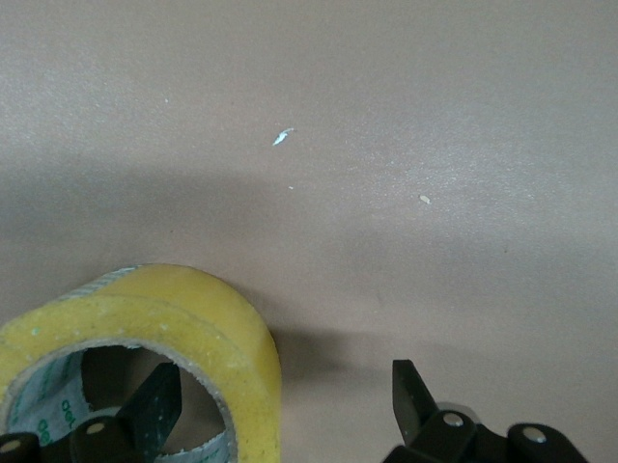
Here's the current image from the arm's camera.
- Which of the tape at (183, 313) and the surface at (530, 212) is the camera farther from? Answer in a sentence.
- The surface at (530, 212), it's more distant.
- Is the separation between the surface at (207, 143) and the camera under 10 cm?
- No
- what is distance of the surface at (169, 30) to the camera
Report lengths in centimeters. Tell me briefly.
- About 14.9 cm from the camera.
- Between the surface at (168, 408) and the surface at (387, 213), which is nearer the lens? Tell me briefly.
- the surface at (168, 408)
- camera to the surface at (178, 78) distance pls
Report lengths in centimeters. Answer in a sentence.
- I'd say 15.1 cm.
